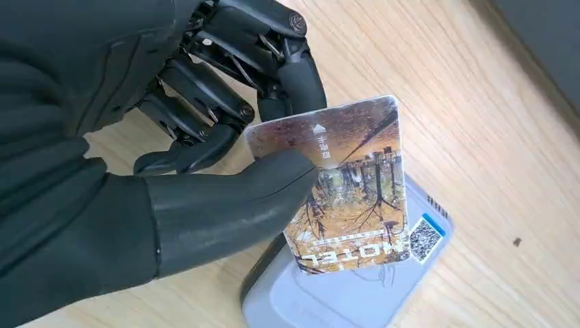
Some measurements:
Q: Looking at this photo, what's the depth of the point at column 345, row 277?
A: Roughly 18.1 cm
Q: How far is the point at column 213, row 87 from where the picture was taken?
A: Roughly 15.4 cm
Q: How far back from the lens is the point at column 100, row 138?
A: Roughly 16.4 cm
